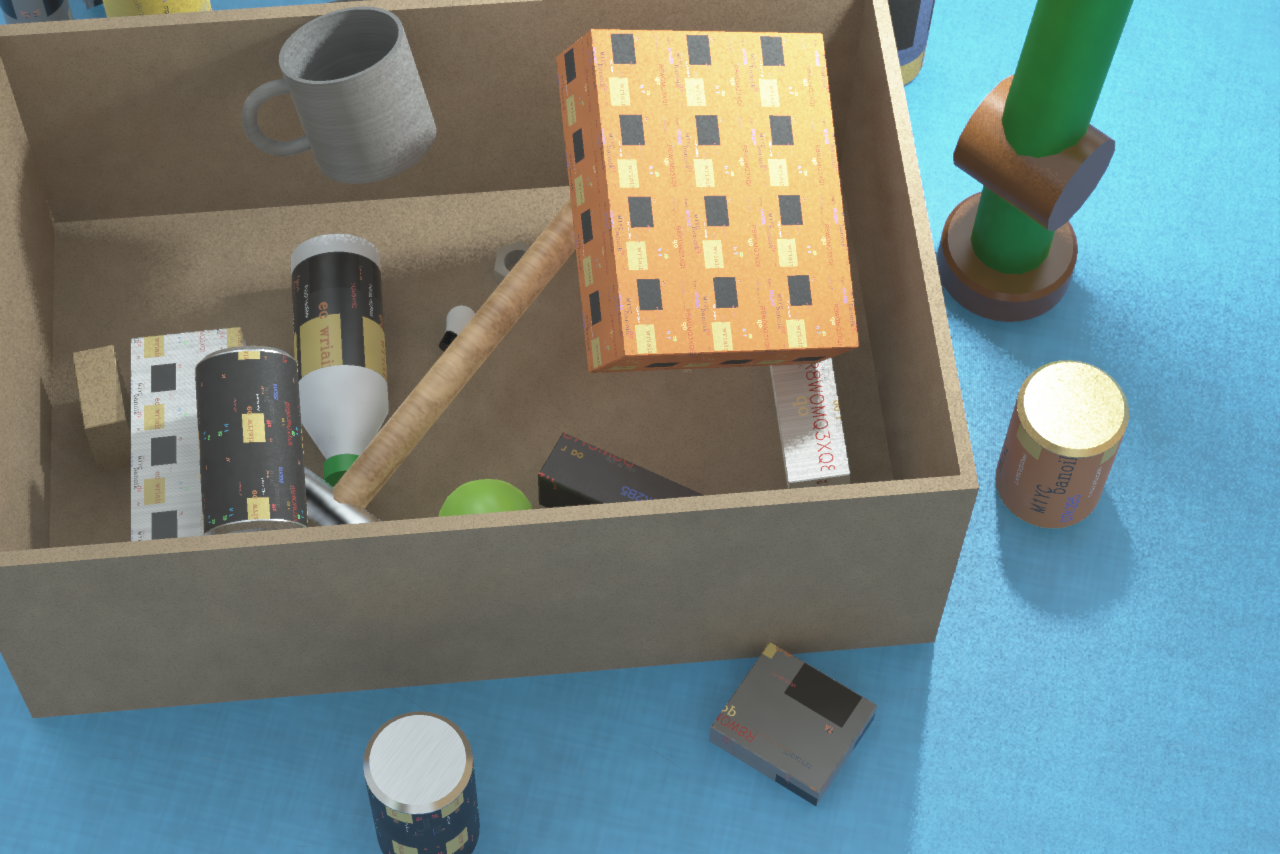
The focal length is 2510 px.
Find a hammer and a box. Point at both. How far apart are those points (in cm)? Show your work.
Hammer: pixel (441, 381), depth ≈ 168.8 cm
Box: pixel (104, 406), depth ≈ 169.2 cm
Gap across the image ≈ 22.8 cm
Depth gap = 169.2 - 168.8 = 0.4 cm
Total distance = sqrt(gap across the image^2 + depth gap^2) = sqrt(22.8^2 + 0.4^2) = 22.8 cm
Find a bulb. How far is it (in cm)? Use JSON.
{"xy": [455, 324], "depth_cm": 178.0}
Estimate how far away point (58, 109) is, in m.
1.723
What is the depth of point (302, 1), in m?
1.948
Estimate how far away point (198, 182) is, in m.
1.813
